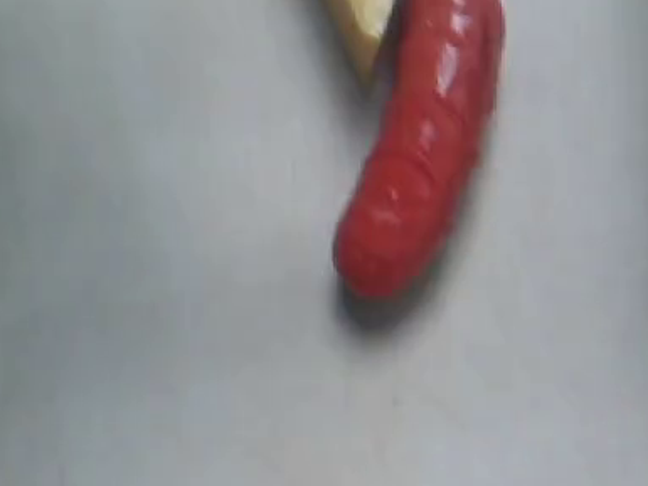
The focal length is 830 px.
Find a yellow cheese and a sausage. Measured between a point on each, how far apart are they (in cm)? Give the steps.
Yellow cheese: pixel (361, 12), depth ≈ 20.9 cm
Sausage: pixel (424, 138), depth ≈ 20.7 cm
Gap in the image plane ≈ 3.6 cm
Depth gap = 20.9 - 20.7 = 0.2 cm
Straight-line distance = √(gap in the image plane² + depth gap²) = √(3.6² + 0.2²) = 3.6 cm
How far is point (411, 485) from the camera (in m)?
0.231
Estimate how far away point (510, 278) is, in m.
0.234
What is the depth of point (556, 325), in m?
0.234
